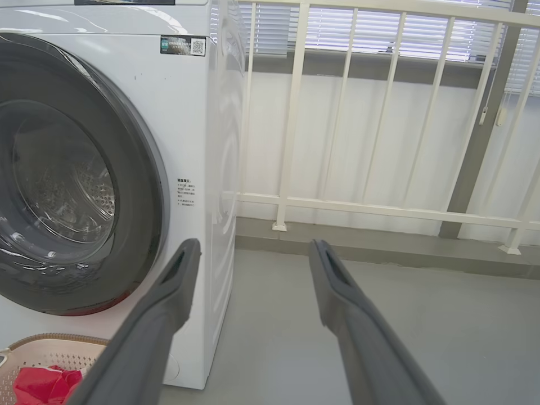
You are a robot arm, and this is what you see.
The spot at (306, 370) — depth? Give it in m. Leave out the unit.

0.704

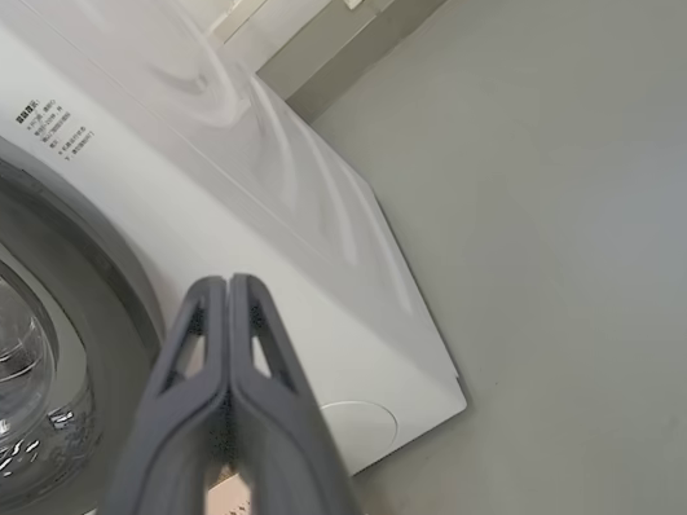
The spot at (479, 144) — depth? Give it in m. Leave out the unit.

0.928

